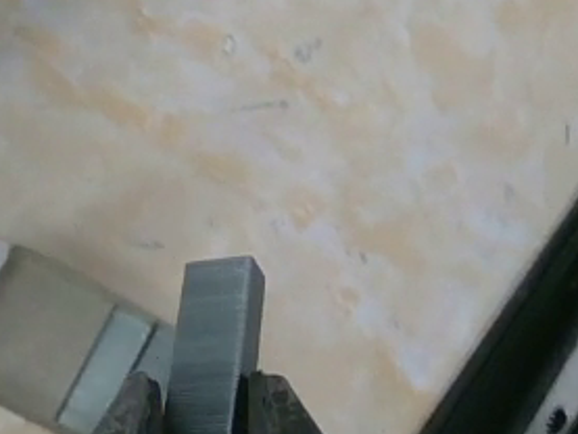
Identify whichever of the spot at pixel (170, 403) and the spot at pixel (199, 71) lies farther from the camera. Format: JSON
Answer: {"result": "spot at pixel (199, 71)"}
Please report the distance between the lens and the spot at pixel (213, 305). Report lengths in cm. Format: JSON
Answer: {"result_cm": 14.9}
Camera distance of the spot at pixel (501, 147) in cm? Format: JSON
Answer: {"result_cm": 29.8}
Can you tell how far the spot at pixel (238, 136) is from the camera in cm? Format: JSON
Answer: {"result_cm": 27.6}
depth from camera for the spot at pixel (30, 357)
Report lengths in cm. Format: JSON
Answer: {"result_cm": 24.0}
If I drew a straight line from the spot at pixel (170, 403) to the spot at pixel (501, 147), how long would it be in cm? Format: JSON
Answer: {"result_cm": 18.7}
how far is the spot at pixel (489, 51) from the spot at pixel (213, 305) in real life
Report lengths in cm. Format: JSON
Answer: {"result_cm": 18.9}
